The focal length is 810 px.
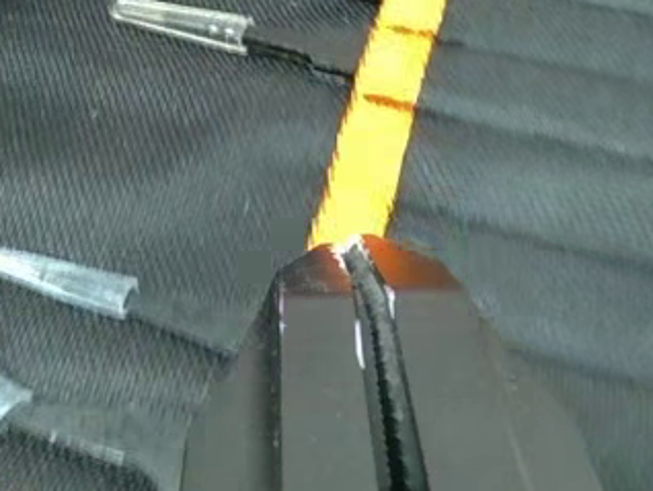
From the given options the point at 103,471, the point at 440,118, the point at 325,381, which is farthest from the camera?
the point at 440,118

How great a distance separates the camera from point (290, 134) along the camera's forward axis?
12.5 centimetres

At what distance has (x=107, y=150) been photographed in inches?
4.71

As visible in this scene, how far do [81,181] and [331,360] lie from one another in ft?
0.206

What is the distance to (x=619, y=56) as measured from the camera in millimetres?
133

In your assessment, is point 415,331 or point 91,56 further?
point 91,56

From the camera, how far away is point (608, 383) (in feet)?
0.342

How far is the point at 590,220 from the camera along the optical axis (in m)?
0.116

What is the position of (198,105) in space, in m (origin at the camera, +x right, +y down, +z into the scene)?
(-0.020, -0.022, 0.126)

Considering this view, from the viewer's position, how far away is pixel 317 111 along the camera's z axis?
5.00 inches

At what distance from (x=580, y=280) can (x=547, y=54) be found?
41 millimetres

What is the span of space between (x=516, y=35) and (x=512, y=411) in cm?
8.5

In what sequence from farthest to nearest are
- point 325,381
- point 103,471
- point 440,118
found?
point 440,118, point 103,471, point 325,381

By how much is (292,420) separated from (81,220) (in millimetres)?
61

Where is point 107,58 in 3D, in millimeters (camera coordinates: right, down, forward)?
(-36, -31, 130)

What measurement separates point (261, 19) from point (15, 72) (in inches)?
1.68

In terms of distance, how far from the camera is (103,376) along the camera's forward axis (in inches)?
3.98

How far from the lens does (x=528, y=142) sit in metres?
0.123

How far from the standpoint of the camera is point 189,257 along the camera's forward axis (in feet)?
0.366

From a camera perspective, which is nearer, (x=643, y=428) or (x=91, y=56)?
(x=643, y=428)

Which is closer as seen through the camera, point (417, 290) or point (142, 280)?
point (417, 290)

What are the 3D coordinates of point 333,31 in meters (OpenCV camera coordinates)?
(0.001, -0.036, 0.134)
